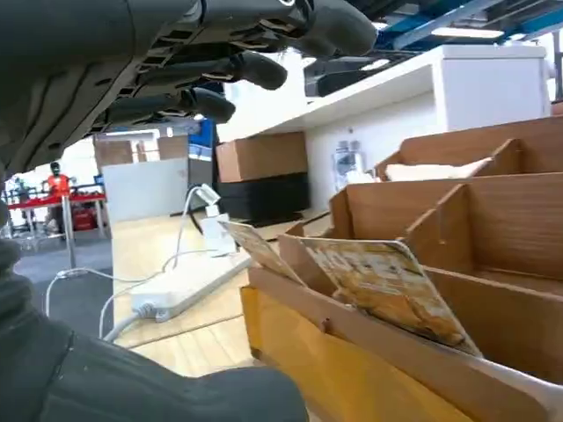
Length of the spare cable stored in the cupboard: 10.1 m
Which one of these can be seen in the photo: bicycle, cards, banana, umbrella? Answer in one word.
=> Cards
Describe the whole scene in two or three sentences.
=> A black robotic hand reaches in from the left above a wooden table holding a power strip with white cables and a brown divided box with printed cards at its edge. Behind them are a white shelf, a cardboard-coloured box and a black box. In the background on the left, a person in an orange top stands in a large indoor space.
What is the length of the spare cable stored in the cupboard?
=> It is 10.1 m.
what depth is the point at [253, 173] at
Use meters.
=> about 0.991 m
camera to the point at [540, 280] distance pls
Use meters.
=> about 0.173 m
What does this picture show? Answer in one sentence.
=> A black robotic hand is held over a wooden table with a brown compartmented box that has printed cards along its edge.
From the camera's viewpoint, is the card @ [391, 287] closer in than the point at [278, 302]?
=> yes
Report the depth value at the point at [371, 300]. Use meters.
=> about 0.128 m
